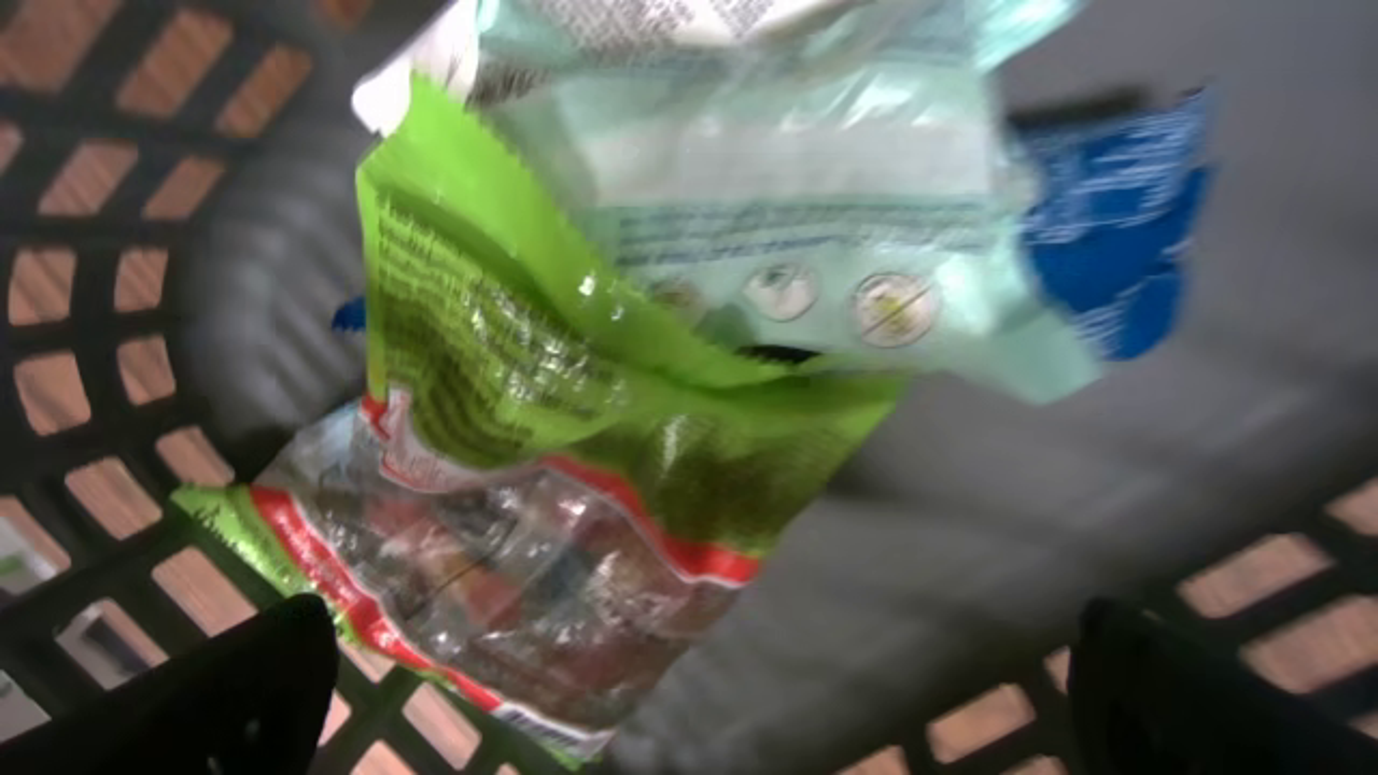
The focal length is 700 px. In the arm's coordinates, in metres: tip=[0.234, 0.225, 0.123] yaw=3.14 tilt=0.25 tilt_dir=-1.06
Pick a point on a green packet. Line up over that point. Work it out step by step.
Green packet: pixel (528, 515)
Going straight down, the gripper lands at: (723, 476)
Gap right in the picture ≈ -0.045 m
Gap up in the picture ≈ -0.011 m
Picture right, in the arm's axes = (cos(yaw), sin(yaw)) = (cos(3.14), sin(3.14)) = (-1.000, 0.002)
Picture up, in the arm's axes = (-sin(yaw), cos(yaw)) = (-0.002, -1.000)
Move = gap right * picture right + gap up * picture up = -0.045 * (-1.000, 0.002) + (-0.011) * (-0.002, -1.000) = (0.045, 0.011) m
New position = tip + move = (0.234, 0.225) + (0.045, 0.011) = (0.279, 0.236) m
Distance to move = sqrt(0.045^2 + 0.011^2) = 0.046 m
Already lined up (within 0.02 m)? 0.046 >= 0.02, so no
